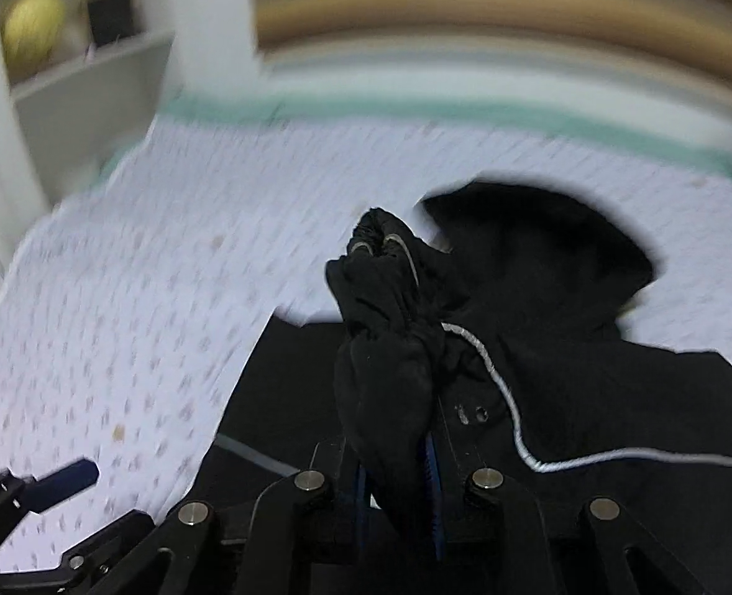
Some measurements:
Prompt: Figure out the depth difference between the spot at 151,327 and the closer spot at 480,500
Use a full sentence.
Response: The additional distance from the camera to the spot at 151,327, beyond the spot at 480,500, is 40.9 centimeters.

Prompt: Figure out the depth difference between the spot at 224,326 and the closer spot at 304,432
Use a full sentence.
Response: The additional distance from the camera to the spot at 224,326, beyond the spot at 304,432, is 14.0 centimeters.

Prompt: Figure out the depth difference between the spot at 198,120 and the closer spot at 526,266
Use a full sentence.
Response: The additional distance from the camera to the spot at 198,120, beyond the spot at 526,266, is 55.4 centimeters.

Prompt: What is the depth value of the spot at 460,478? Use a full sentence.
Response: The z-distance from the camera to the spot at 460,478 is 7.6 centimeters.

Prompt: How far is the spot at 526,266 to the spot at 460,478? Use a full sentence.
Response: The spot at 460,478 lies at a distance from the spot at 526,266 of about 37.1 centimeters.

